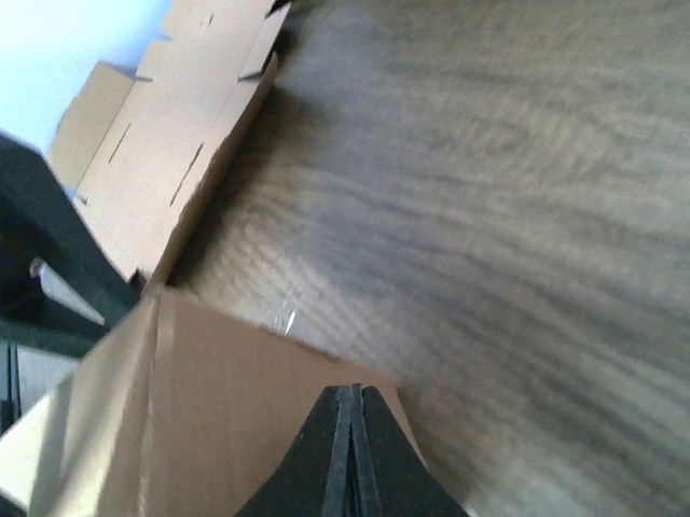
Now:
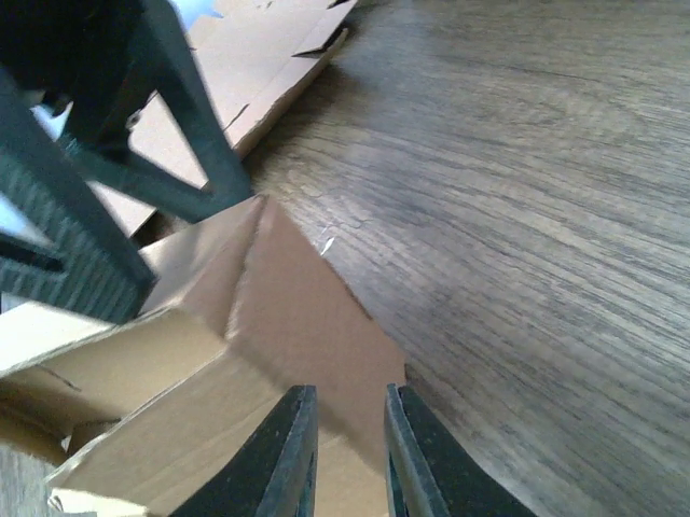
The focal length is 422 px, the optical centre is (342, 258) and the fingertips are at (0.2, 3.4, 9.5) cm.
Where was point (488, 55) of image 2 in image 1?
[435, 60]
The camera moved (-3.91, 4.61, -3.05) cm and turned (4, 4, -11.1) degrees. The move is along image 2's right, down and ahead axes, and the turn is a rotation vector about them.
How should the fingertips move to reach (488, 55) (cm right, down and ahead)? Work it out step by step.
In image 1: (435, 60)
Lens distortion: small
Without the rotation = (435, 60) rotated by (-4, -4, 11.1) degrees = (434, 115)
Shift in y = 115 - 55 = 60 px
Pixels from centre = 115 - 258 = -143 px
Depth = (focal length * move down - pixels from centre * move ahead) / shift = (422 * 4.61 - (-143) * (-3.05)) / 60 = (1945.42 - 436.15) / 60 = 1509.27 / 60 = 25.2 cm
Right of the camera ≈ 8.8 cm
Down from the camera ≈ -12.3 cm
Offset = (right, down, depth) - fingertips = (8.8, -12.3, 25.2) - (0.2, 3.4, 9.5) = (8.6, -15.7, 15.7) cm
If I closed now, would that point be between the fingertips? no
